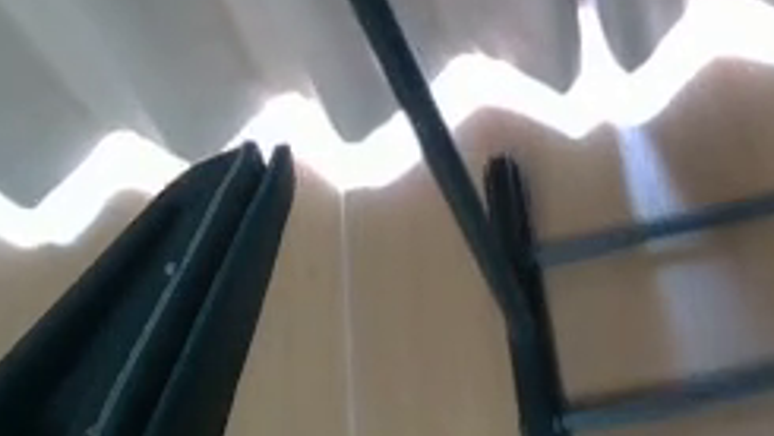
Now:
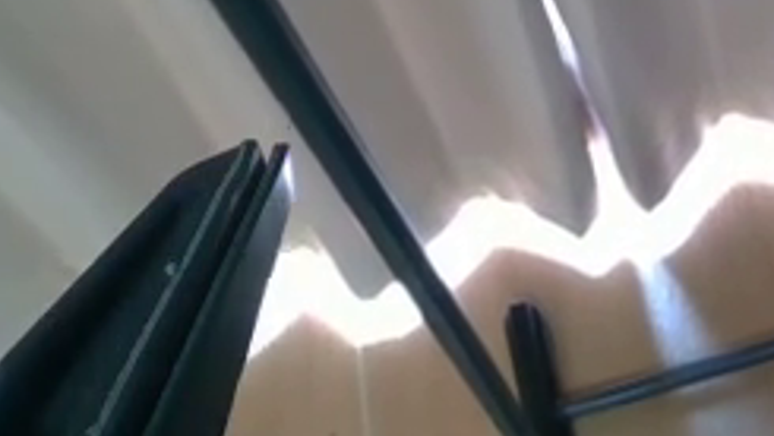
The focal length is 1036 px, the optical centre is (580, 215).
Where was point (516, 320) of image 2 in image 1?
[496, 172]
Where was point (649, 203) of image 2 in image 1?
[630, 66]
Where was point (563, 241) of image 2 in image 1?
[546, 99]
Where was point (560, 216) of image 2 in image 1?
[545, 73]
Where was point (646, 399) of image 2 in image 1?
[614, 252]
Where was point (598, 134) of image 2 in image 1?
out of view
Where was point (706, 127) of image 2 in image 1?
out of view
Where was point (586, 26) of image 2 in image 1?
out of view
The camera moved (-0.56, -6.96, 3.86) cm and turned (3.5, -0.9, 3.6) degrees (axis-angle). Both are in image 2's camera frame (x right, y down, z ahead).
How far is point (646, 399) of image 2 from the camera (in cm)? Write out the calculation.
Match in image 1: (614, 252)
Lens distortion: small
With the camera's turn undone = (614, 252) rotated by (-3.5, 0.9, -3.6) degrees = (635, 313)
Disparity in y = 313 - 399 = -86 px
Pixels from centre = 313 - 215 = 98 px
Depth = (focal length · move down - pixels from centre · move ahead) / disparity = (1036 · (-6.96) - 98 · 3.86) / (-86) = (-7210.56 - 378.28) / (-86) = -7588.84 / (-86) = 88.2 cm
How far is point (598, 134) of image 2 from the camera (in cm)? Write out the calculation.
Match in image 1: out of view, so can't triangulate
Depth by eye ≈ 92.7 cm
